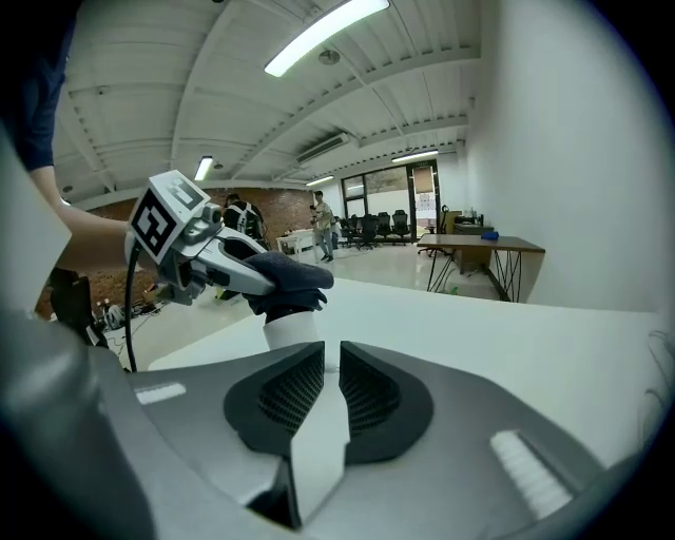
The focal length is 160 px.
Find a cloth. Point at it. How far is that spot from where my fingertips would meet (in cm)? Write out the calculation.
Where the fingertips would meet: at (325, 339), depth ≈ 10.7 cm
Cloth: at (299, 282), depth ≈ 19.2 cm
Forward = object depth - fingertip depth = 19.2 - 10.7 = 8.5 cm
Right of the fingertips ≈ -3.7 cm
Down from the fingertips ≈ -3.2 cm
Total distance = √(forward² + right² + down²) = √(8.5² + (-3.7)² + (-3.2)²) = 9.8 cm
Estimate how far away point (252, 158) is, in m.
2.956
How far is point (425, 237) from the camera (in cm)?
141.6
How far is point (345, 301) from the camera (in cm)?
43.7
